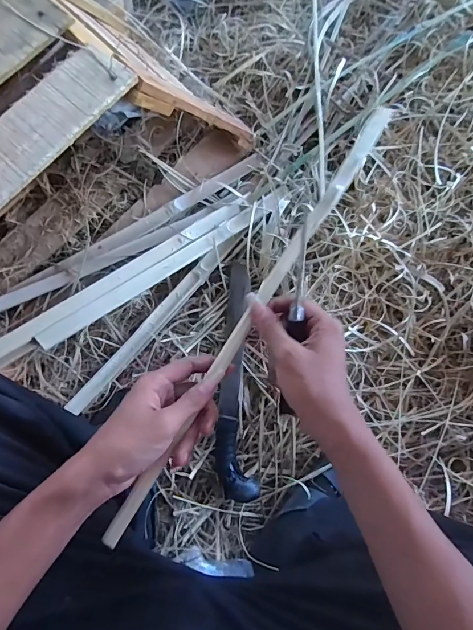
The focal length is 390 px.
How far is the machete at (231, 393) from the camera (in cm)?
63.9
